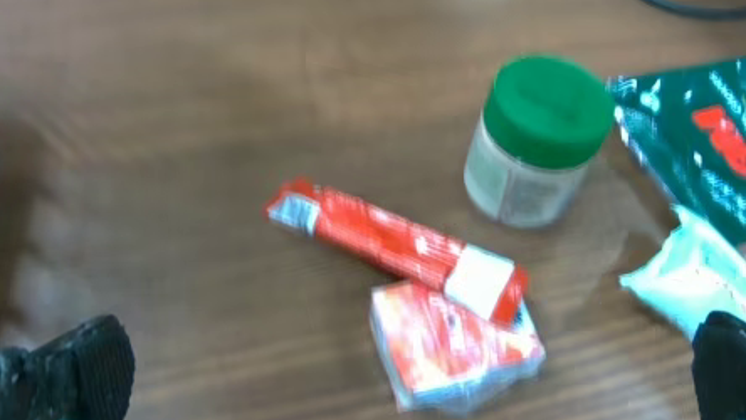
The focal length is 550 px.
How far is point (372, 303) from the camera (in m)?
0.266
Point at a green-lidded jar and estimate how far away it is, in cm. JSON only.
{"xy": [550, 106], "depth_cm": 28.0}
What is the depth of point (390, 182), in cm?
34.1
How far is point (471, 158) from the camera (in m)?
0.321
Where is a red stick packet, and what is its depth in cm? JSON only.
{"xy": [483, 281], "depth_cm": 26.0}
